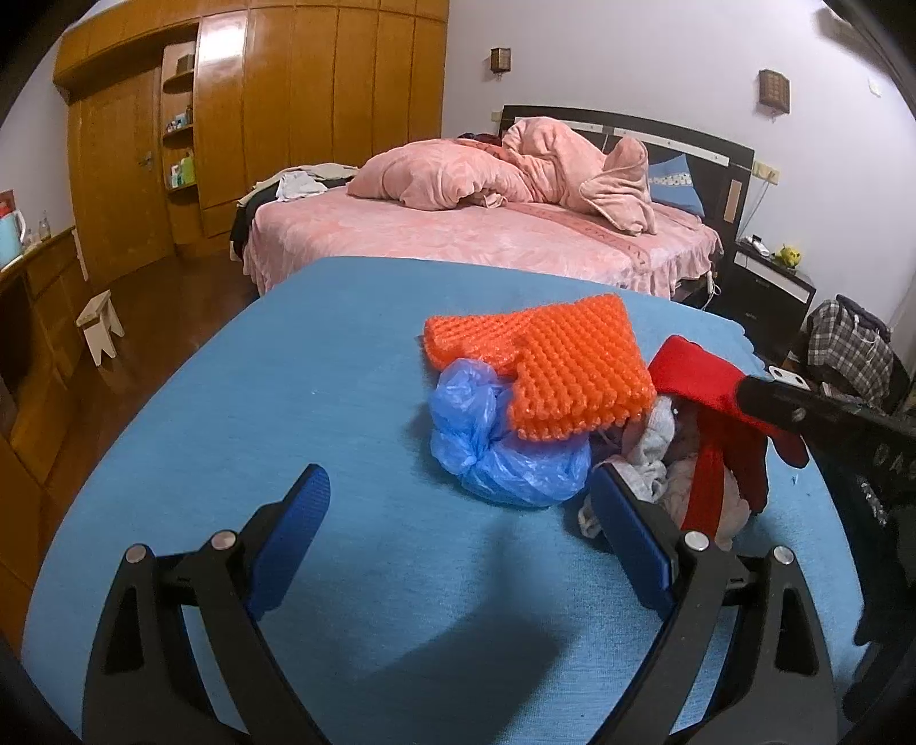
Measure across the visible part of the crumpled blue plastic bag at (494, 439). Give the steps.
True span ≈ 8.6 cm
Endpoints: (429, 395), (573, 494)
Span in pixels = √((573 − 429)² + (494 − 395)²) = 175 px
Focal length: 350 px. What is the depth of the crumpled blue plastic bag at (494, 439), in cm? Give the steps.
Distance = focal length × true span ÷ span in pixels = 350 × 8.6 ÷ 175 = 17.2 cm
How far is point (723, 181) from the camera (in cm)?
134.0
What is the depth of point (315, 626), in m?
0.113
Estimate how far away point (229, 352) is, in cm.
26.6
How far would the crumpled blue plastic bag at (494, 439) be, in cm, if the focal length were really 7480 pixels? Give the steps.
Distance = focal length × true span ÷ span in pixels = 7480 × 8.6 ÷ 175 = 367.6 cm
